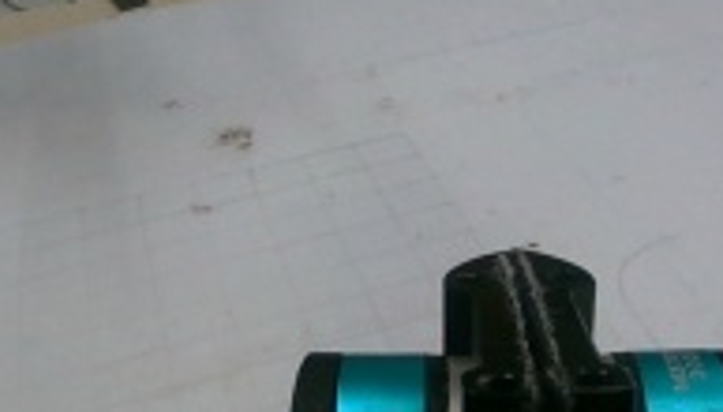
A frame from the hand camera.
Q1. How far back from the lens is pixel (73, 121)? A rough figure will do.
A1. Pixel (73, 121) sits about 42 cm away.

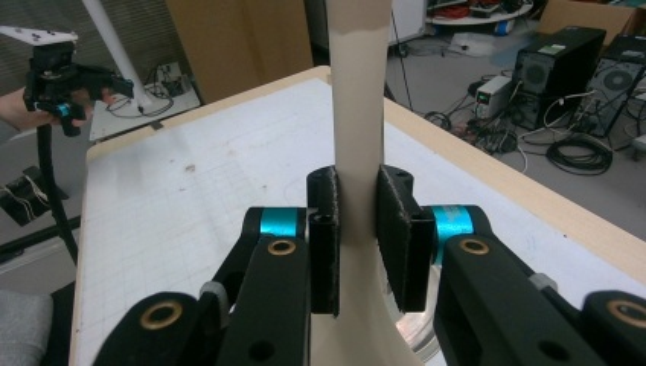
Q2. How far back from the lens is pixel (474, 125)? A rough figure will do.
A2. Pixel (474, 125) sits about 163 cm away.

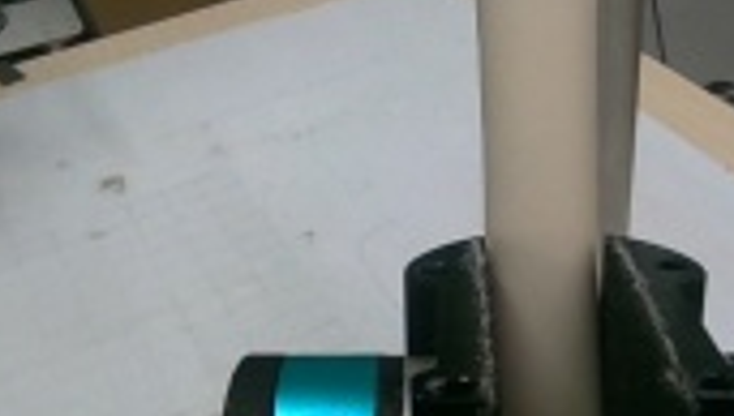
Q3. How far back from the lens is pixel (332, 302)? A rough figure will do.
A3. Pixel (332, 302) sits about 51 cm away.

